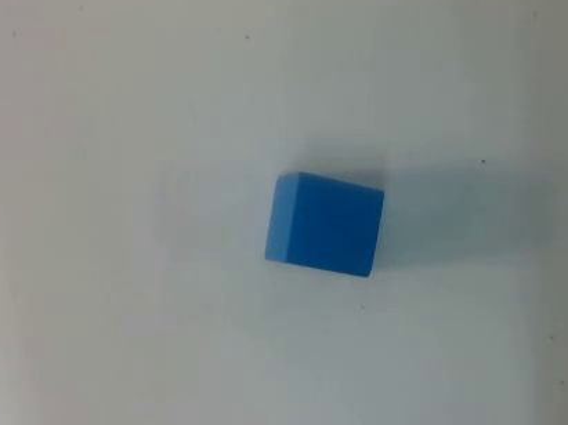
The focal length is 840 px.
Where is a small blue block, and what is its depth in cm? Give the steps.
Position in the image: (325, 220)
Edges: (271, 213), (377, 232)
Size in pixels = √((377 - 271)² + (232 - 213)²) = 108 px
Physical size ≈ 3.6 cm
Depth = focal length × physical size / size in pixels = 840 × 3.6 / 108 = 28.0 cm
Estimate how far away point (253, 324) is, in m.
0.289
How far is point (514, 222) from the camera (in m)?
0.325
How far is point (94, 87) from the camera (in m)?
0.268
